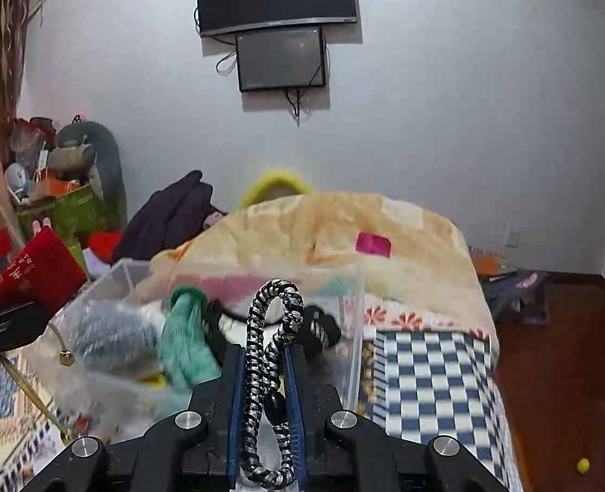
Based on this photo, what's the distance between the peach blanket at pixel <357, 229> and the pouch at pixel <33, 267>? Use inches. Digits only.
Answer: 29.4
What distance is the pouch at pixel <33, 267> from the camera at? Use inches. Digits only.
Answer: 4.9
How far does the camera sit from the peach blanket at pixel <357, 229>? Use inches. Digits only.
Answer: 32.4
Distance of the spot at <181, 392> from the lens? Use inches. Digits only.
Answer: 8.0
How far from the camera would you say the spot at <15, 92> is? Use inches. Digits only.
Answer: 54.3
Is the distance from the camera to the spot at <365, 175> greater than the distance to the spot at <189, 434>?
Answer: Yes
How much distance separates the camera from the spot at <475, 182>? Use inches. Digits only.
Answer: 59.8
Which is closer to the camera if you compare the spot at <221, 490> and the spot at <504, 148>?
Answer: spot at <221, 490>
